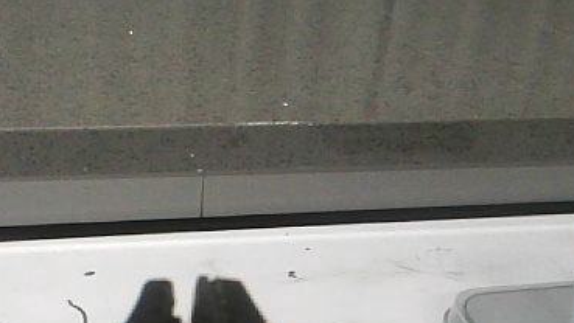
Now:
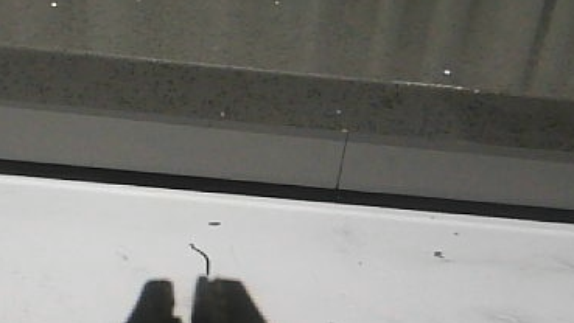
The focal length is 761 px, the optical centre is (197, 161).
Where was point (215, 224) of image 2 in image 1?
[90, 274]
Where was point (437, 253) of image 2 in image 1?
[291, 273]
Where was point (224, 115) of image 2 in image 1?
[87, 170]
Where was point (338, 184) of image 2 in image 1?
[201, 212]
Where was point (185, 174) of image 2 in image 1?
[59, 224]
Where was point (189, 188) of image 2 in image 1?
[64, 235]
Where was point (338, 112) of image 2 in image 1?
[191, 155]
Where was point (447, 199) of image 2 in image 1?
[299, 214]
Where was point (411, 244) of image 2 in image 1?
[268, 267]
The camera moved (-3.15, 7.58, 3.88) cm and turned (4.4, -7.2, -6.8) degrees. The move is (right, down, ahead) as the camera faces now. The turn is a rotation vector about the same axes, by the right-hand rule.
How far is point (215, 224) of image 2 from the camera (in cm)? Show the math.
Match in image 1: (90, 274)
Lens distortion: small
With the camera's turn undone = (90, 274) rotated by (-4.4, 7.2, 6.8) degrees = (169, 325)
Disparity in y = 325 - 224 = 101 px
Pixels from centre = 325 - 161 = 164 px
Depth = (focal length × move down - pixels from centre × move ahead) / disparity = (761 × 7.58 - 164 × 3.88) / 101 = (5768.38 - 636.32) / 101 = 5132.06 / 101 = 50.8 cm
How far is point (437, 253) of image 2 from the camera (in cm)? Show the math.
Match in image 1: (291, 273)
Lens distortion: small
With the camera's turn undone = (291, 273) rotated by (-4.4, 7.2, 6.8) degrees = (374, 353)
Disparity in y = 353 - 253 = 100 px
Pixels from centre = 353 - 161 = 192 px
Depth = (focal length × move down - pixels from centre × move ahead) / disparity = (761 × 7.58 - 192 × 3.88) / 100 = (5768.38 - 744.96) / 100 = 5023.42 / 100 = 50.2 cm
